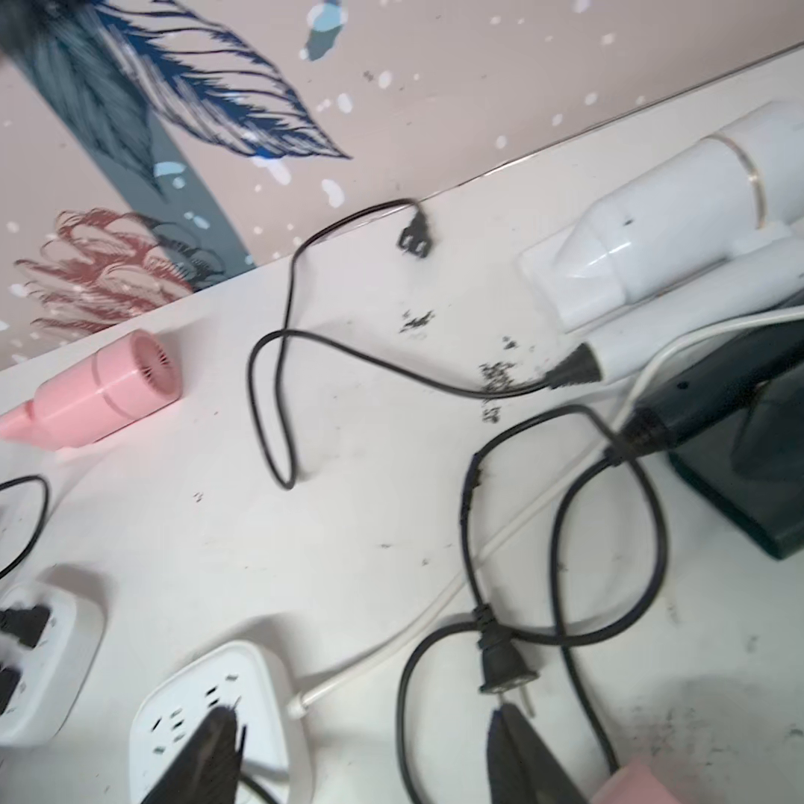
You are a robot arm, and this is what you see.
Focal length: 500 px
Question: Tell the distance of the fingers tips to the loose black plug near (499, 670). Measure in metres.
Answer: About 0.177 m.

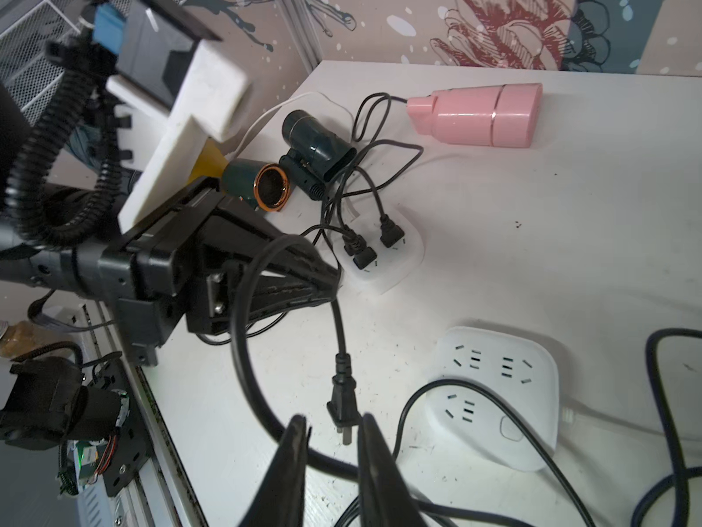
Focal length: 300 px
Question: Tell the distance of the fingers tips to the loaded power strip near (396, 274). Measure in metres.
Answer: About 0.266 m.

